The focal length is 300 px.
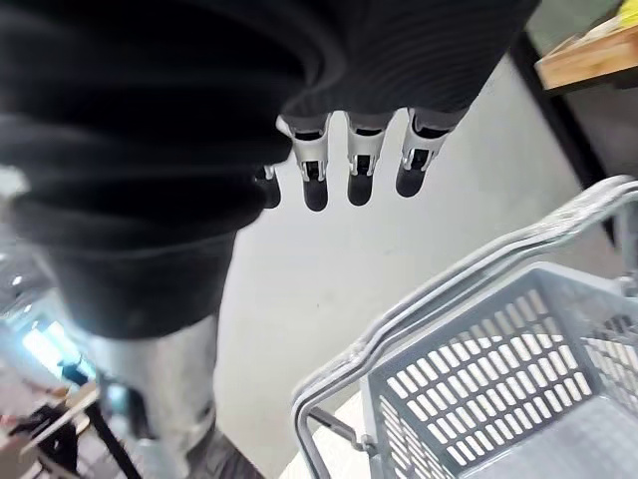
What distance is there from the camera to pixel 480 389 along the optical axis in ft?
1.223

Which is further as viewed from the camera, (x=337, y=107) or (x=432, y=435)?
(x=432, y=435)

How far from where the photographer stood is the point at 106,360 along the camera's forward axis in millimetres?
64

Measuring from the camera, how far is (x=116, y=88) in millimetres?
43

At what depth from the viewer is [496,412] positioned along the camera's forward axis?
0.376 m

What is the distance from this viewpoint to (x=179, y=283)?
6.1 centimetres

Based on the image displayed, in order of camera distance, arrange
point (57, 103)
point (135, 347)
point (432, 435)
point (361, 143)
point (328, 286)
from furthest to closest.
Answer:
point (328, 286) > point (432, 435) > point (361, 143) > point (135, 347) > point (57, 103)

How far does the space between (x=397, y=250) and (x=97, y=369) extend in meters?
0.780

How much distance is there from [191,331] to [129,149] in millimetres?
40

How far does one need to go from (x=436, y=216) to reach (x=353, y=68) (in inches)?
30.98

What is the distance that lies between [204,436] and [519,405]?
436 mm

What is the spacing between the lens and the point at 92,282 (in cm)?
5.5

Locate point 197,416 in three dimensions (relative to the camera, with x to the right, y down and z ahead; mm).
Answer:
(-29, 42, 76)

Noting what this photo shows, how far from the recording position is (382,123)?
13.4 cm

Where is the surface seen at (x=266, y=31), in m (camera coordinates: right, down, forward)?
(-0.007, -0.035, 0.047)

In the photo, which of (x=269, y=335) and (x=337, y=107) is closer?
(x=337, y=107)

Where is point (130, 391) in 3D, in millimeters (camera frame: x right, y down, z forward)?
(-40, 31, 67)

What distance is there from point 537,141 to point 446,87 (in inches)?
36.03

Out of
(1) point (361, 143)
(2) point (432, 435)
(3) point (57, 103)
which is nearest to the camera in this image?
(3) point (57, 103)

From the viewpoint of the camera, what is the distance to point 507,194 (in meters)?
0.784

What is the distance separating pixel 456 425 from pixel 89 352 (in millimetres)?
441

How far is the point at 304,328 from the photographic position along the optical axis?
81.6 cm

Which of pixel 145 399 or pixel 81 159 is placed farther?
pixel 145 399
